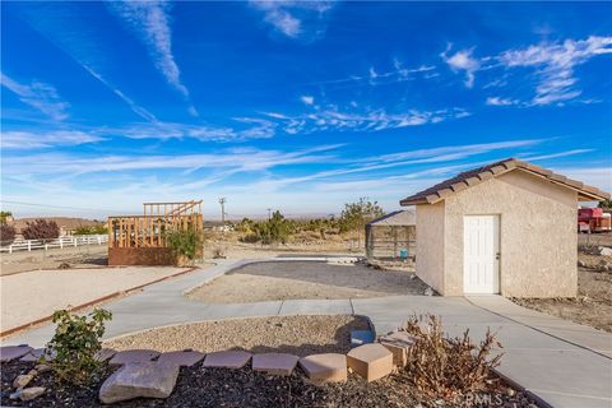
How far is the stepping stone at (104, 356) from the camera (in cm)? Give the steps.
Edges: (111, 349), (99, 362)
True size ~ 21.6 cm
Size in the image = sqrt((111 - 99)**2 + (362 - 349)**2) = 18 px
Focal length ~ 390 px
Depth = focal length * true size / size in the image = 390 * 21.6 / 18 = 468.0 cm
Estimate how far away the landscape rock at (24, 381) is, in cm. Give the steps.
Edges: (15, 387), (30, 374)
True size ~ 20.6 cm
Size in the image = sqrt((30 - 15)**2 + (387 - 374)**2) = 20 px
Depth = focal length * true size / size in the image = 390 * 20.6 / 20 = 401.7 cm
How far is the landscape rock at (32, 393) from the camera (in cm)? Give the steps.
Edges: (19, 396), (45, 390)
True size ~ 26.2 cm
Size in the image = sqrt((45 - 19)**2 + (396 - 390)**2) = 27 px
Depth = focal length * true size / size in the image = 390 * 26.2 / 27 = 378.4 cm
